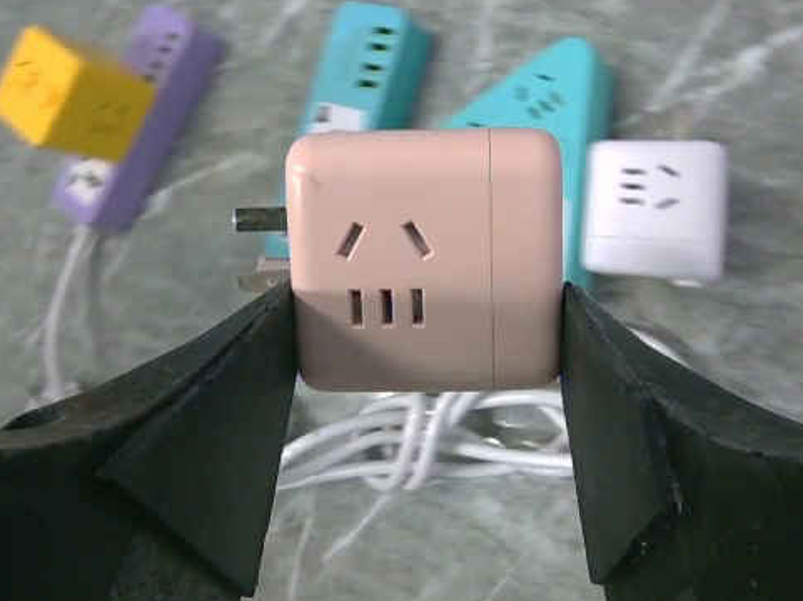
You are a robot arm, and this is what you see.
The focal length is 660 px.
Q1. In the robot's view, is the white adapter at column 656, row 214 narrower than 3 centimeters?
A1. no

Q2. To bring the white adapter at column 656, row 214 over to the purple power strip, does the robot need to move it down or up in the image?
A2. up

Q3. The white adapter at column 656, row 214 is fixed in place. Closer to the camera or farther from it: which way does the purple power strip have to go to reach it?
A3. closer

Q4. Which direction, right or left, would a robot push the white adapter at column 656, row 214 to get it to the yellow plug adapter at column 62, row 95?
A4. left

